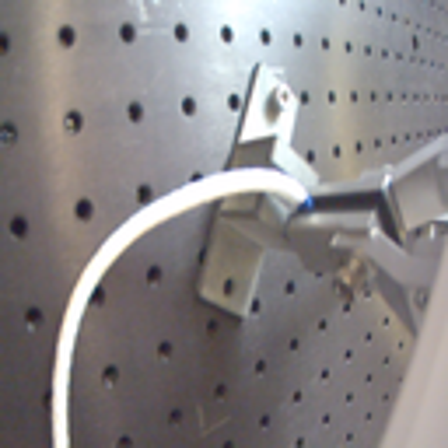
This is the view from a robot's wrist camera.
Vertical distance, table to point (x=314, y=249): 0.05 metres
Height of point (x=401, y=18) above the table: 0.00 metres
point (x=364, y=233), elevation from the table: 0.08 metres
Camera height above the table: 0.13 metres
